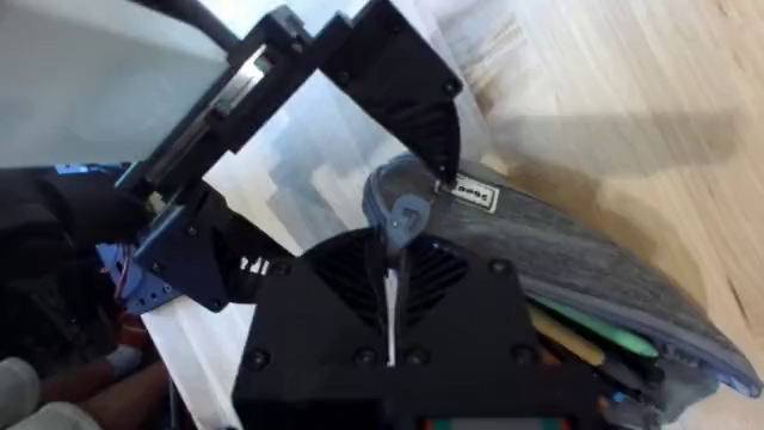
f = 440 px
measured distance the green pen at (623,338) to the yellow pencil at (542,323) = 1.6 inches
